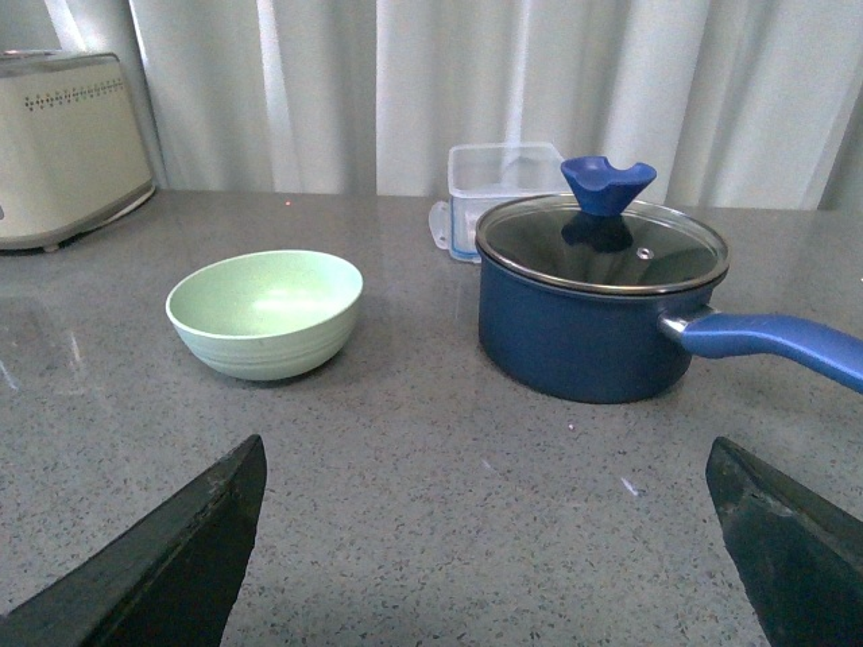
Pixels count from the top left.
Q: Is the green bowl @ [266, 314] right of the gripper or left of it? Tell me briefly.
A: Left, as far as I can tell.
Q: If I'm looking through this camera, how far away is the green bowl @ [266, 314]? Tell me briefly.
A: Roughly 43.1 centimeters from the viewpoint.
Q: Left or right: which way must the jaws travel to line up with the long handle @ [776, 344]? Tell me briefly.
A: The long handle @ [776, 344]? right.
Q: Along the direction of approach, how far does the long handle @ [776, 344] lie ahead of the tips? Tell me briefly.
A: 14.4 centimeters.
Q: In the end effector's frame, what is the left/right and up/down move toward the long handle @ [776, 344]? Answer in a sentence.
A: Move the gripper 15.7 centimeters to the right and 6.5 centimeters down.
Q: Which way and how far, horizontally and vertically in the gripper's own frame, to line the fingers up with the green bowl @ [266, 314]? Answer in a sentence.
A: To center the green bowl @ [266, 314] on the tool axis, the gripper moves 14.2 centimeters to the left and 13.5 centimeters down.
